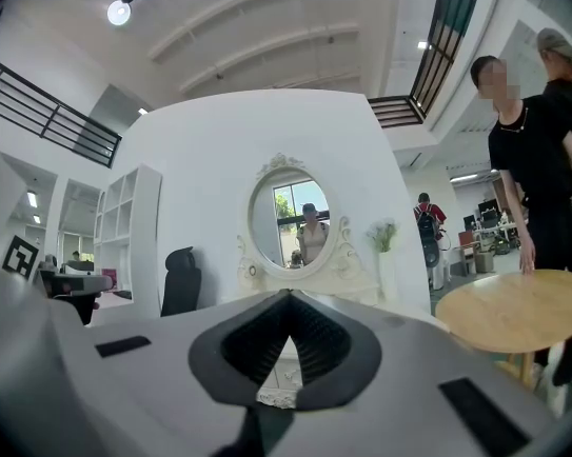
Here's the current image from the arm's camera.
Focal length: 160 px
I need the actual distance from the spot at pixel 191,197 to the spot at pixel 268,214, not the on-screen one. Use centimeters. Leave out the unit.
69.5

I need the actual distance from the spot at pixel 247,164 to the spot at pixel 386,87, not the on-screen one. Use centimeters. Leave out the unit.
488.4

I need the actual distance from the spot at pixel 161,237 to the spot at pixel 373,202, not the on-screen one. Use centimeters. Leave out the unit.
160.5

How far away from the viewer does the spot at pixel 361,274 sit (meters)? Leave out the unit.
0.702

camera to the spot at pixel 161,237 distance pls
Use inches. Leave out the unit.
46.8

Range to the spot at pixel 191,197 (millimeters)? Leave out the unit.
1142

